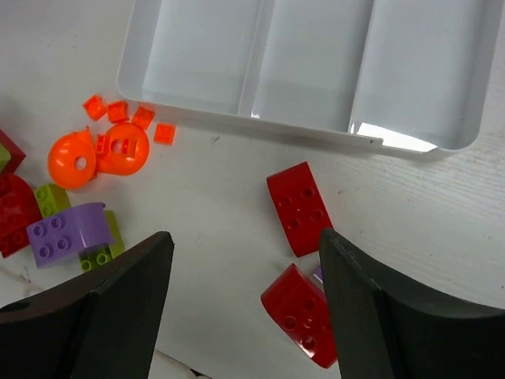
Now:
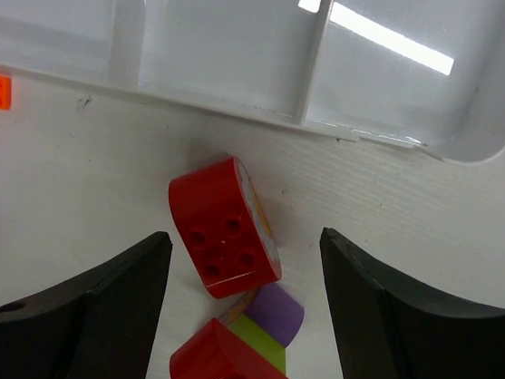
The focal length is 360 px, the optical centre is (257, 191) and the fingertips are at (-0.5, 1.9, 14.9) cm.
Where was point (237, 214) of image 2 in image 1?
[310, 185]
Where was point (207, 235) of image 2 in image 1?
[291, 198]
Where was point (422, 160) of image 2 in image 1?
[435, 166]
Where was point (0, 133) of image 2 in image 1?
[163, 160]
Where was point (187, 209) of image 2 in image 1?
[279, 184]
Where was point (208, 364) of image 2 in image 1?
[289, 290]
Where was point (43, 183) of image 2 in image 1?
[182, 191]
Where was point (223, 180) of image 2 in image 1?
[301, 170]
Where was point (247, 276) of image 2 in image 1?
[316, 231]
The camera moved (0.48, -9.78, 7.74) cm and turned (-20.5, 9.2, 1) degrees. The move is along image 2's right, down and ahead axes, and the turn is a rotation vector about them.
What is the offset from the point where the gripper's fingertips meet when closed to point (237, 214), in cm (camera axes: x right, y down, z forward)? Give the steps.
Match in image 1: (310, 185)
Lens distortion: small
Without the rotation = (310, 185) rotated by (20.5, -9.2, -1) degrees = (252, 50)
Parallax in y = 50 − 214 = -164 px
Pixels from centre = 50 − 191 = -141 px
Depth = (focal length × move down − pixels from centre × move ahead) / parallax = (360 × (-9.78) − (-141) × 7.74) / (-164) = (-3520.8 − (-1091.34)) / (-164) = -2429.46 / (-164) = 14.8 cm
Right of the camera = (x − centre x) × depth / focal length = (237 − 257) × 14.8 / 360 = -0.8 cm
Down from the camera = (y − centre y) × depth / focal length = (214 − 191) × 14.8 / 360 = 0.9 cm
Offset = (right, down, depth) − fingertips = (-0.8, 0.9, 14.8) − (-0.5, 1.9, 14.9) = (-0.3, -1.0, -0.1) cm
Between the fingers? maybe
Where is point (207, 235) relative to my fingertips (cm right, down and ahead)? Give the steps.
Match in image 1: (291, 198)
Lens distortion: small
Without the rotation = (291, 198) rotated by (20.5, -9.2, -1) degrees = (232, 64)
Parallax in y = 64 − 235 = -171 px
Pixels from centre = 64 − 191 = -127 px
Depth = (focal length × move down − pixels from centre × move ahead) / parallax = (360 × (-9.78) − (-127) × 7.74) / (-171) = (-3520.8 − (-982.98)) / (-171) = -2537.82 / (-171) = 14.8 cm
Right of the camera = (x − centre x) × depth / focal length = (207 − 257) × 14.8 / 360 = -2.1 cm
Down from the camera = (y − centre y) × depth / focal length = (235 − 191) × 14.8 / 360 = 1.8 cm
Offset = (right, down, depth) − fingertips = (-2.1, 1.8, 14.8) − (-0.5, 1.9, 14.9) = (-1.6, -0.1, -0.1) cm
Between the fingers? yes
